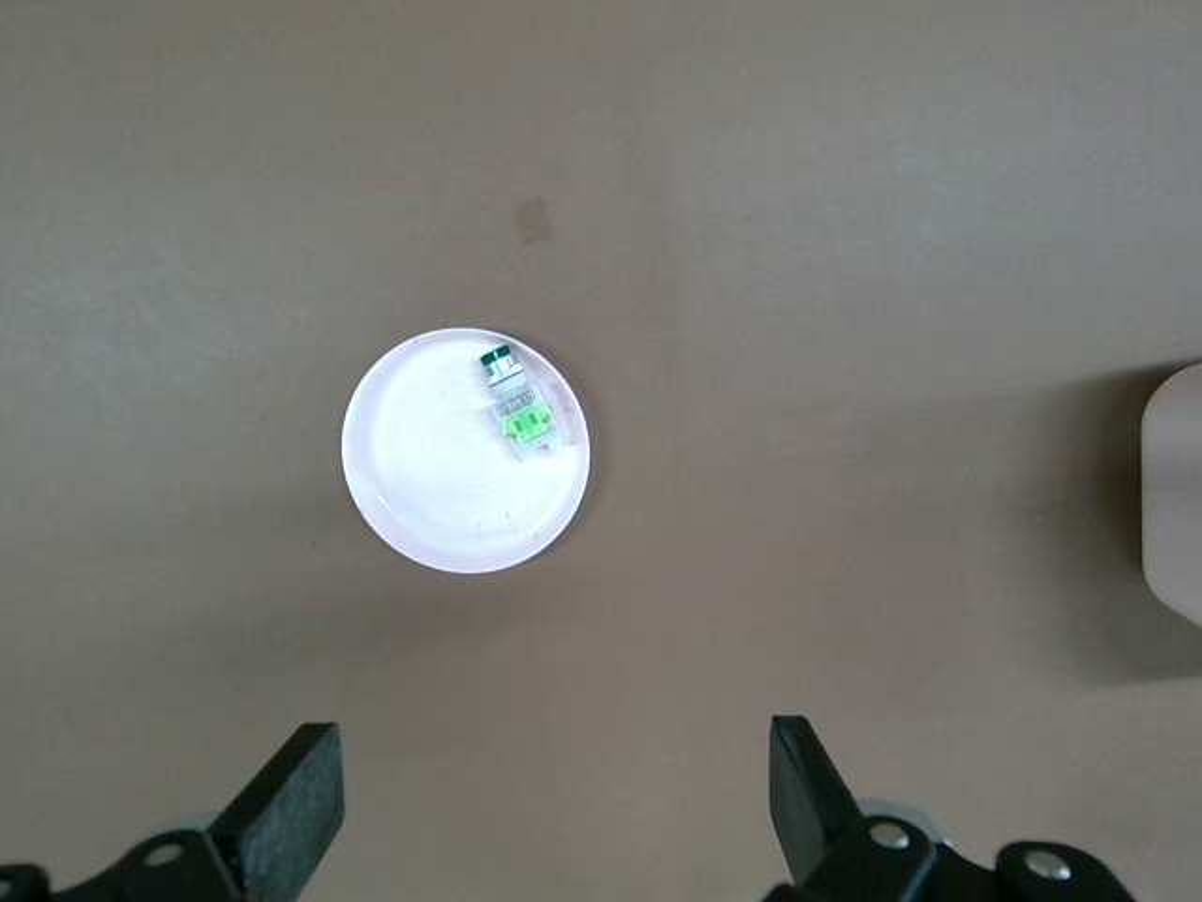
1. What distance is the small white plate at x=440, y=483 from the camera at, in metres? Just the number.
0.562
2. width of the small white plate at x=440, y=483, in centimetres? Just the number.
18.4
